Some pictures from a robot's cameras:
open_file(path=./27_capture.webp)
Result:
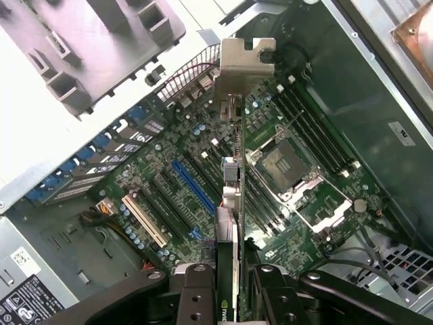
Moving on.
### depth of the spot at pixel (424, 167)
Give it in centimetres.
26.7 centimeters

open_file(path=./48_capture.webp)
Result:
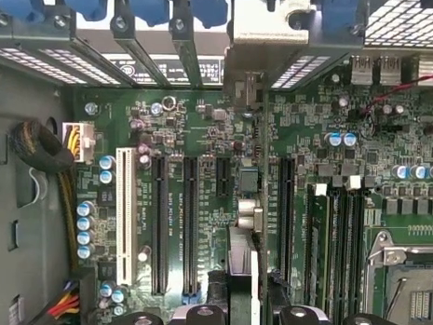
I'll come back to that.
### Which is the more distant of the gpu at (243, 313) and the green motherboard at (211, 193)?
the green motherboard

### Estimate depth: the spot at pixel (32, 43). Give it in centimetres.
13.4 centimeters

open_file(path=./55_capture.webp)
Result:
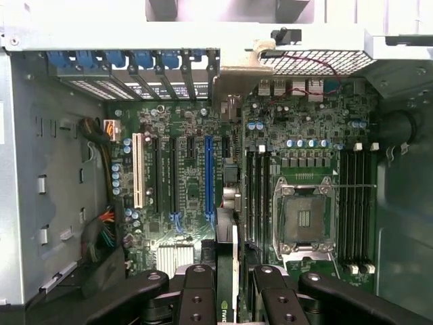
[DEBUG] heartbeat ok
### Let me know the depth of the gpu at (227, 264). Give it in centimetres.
12.7 centimeters

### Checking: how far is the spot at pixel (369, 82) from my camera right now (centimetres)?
27.1 centimeters

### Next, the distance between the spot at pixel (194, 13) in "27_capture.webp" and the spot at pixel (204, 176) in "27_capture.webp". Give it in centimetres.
23.7 centimeters

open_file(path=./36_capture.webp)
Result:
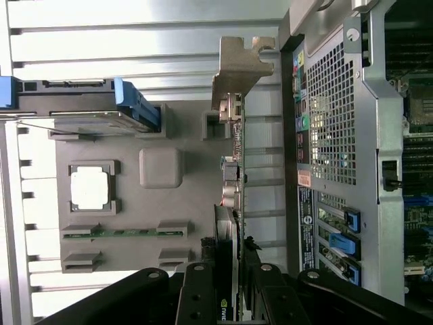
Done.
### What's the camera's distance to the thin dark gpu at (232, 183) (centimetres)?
15.8 centimeters

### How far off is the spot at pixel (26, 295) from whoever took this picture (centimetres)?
33.5 centimeters

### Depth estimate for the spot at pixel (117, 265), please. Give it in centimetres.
32.9 centimeters

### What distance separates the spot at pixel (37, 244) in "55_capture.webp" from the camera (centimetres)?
18.8 centimeters

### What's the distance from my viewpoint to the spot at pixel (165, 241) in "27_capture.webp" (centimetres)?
36.2 centimeters

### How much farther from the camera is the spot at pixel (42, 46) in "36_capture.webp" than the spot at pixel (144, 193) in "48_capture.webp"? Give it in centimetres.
8.6 centimeters

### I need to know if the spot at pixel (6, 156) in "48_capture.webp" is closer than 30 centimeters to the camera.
yes

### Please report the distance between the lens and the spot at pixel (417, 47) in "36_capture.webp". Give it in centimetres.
31.5 centimeters

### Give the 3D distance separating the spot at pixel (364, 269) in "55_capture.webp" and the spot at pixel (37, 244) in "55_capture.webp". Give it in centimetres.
33.7 centimeters

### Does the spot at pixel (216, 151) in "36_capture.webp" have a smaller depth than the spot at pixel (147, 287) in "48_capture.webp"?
no

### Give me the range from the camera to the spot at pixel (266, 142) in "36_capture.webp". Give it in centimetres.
33.6 centimeters

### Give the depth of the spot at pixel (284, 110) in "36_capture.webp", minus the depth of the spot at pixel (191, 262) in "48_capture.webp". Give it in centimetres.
7.7 centimeters

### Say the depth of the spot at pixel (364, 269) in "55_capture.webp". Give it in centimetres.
31.4 centimeters

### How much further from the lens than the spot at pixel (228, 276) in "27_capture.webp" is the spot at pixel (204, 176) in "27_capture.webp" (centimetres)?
23.8 centimeters

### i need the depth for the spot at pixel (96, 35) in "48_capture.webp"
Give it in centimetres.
13.5 centimeters

